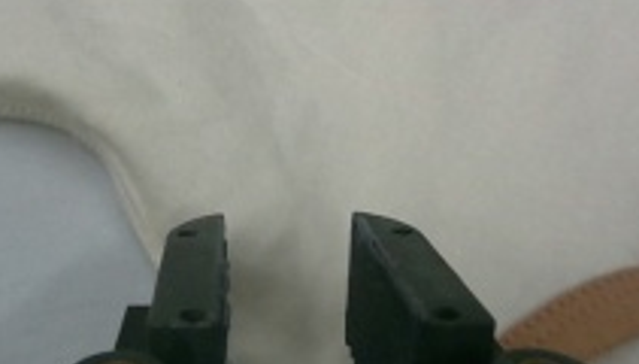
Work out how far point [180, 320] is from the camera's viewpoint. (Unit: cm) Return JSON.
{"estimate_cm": 7.2}

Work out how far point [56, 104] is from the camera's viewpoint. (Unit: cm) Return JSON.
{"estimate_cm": 11.6}

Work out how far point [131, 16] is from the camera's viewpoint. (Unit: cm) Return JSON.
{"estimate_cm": 12.7}

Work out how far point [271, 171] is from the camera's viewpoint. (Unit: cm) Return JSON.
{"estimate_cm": 11.2}

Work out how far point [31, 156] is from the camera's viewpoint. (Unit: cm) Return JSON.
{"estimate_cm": 12.2}

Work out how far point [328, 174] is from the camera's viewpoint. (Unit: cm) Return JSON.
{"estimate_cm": 11.9}

